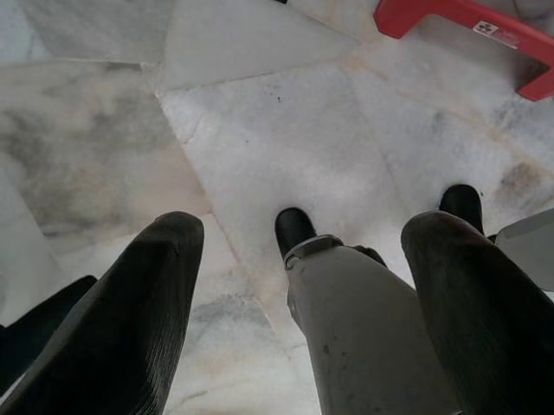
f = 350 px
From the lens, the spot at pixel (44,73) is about 61.7 centimetres away.
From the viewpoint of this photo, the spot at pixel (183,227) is 8.9 centimetres away.
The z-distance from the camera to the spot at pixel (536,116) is 61.9 centimetres.
